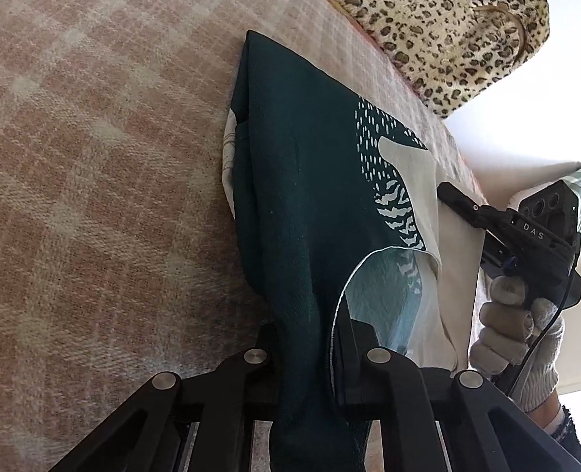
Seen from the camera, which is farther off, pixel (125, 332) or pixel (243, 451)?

pixel (125, 332)

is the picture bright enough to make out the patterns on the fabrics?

yes, it's lit well enough to see the fabric patterns clearly.

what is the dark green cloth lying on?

the dark green cloth is lying on a brown checked fabric surface.

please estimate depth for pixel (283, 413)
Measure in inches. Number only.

2.8

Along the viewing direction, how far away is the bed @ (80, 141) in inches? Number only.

3.4

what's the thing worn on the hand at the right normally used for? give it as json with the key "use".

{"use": "covering and protecting the hand"}

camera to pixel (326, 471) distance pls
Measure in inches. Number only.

2.6

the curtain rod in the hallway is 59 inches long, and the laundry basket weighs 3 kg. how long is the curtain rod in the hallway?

the curtain rod in the hallway is 59 inches long.

